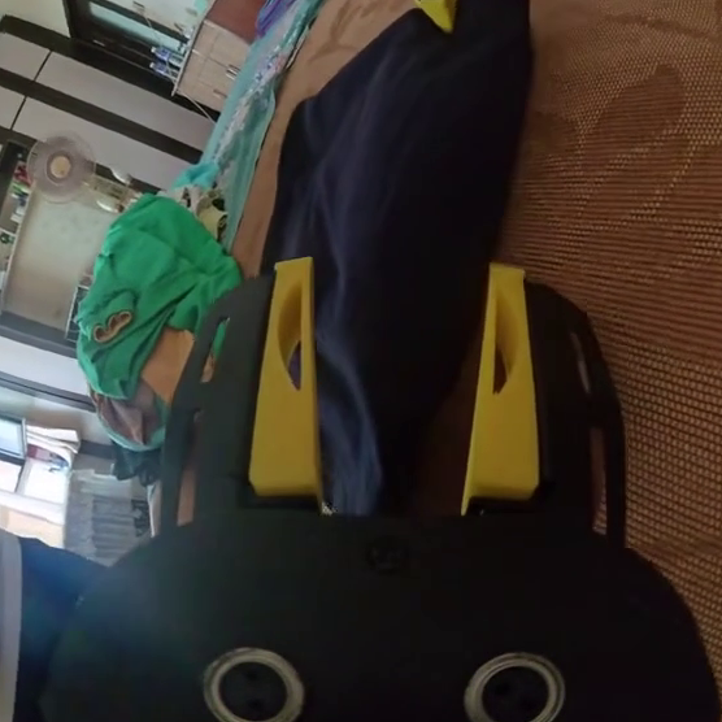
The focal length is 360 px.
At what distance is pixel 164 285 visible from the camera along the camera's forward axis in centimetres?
59.2

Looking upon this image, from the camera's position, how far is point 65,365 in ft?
10.70

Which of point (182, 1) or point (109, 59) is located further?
point (109, 59)

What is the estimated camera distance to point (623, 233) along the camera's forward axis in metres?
0.13

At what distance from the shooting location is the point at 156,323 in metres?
0.56

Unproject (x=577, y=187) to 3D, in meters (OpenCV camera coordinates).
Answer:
(0.106, -0.079, 0.144)

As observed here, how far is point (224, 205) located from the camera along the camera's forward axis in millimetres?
750

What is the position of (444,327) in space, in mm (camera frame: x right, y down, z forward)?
(41, -16, 177)

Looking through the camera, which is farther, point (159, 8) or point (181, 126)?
point (181, 126)

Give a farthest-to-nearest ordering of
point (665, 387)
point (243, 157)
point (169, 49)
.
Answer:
point (169, 49) → point (243, 157) → point (665, 387)

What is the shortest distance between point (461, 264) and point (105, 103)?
171.24 inches

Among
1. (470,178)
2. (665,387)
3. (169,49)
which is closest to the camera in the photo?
(665,387)

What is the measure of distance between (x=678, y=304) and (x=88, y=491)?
358.9 centimetres

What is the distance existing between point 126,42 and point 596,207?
4.18m

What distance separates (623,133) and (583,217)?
4.9 cm

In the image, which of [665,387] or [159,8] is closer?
[665,387]

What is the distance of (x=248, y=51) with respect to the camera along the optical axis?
1530 mm

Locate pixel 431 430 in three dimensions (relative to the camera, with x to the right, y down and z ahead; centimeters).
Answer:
(3.8, 3.8, 19.8)

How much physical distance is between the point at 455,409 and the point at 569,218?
112mm

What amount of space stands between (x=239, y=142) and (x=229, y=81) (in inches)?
73.96

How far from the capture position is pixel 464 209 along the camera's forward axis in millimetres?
168

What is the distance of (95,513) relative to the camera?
2.37 metres

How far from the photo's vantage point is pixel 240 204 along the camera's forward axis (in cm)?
63.1
